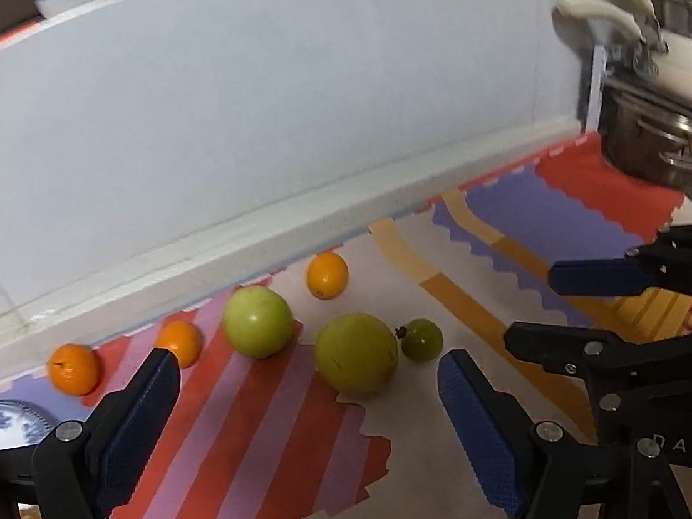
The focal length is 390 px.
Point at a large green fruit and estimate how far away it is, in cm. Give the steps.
Pixel: (255, 316)
Edge pixels: (241, 288), (273, 353)
Size in the image = √((273 - 241)² + (353 - 288)²) = 72 px
Actual size ≈ 4.9 cm
Depth = focal length · actual size / size in the image = 390 · 4.9 / 72 = 26.5 cm
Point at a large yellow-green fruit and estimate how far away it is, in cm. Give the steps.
Pixel: (356, 355)
Edge pixels: (321, 330), (390, 376)
Size in the image = √((390 - 321)² + (376 - 330)²) = 83 px
Actual size ≈ 4.8 cm
Depth = focal length · actual size / size in the image = 390 · 4.8 / 83 = 22.6 cm
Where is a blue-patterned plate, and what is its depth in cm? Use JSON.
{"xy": [8, 423], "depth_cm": 21.1}
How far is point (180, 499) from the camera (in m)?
0.18
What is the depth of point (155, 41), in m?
0.21
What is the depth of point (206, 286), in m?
0.30
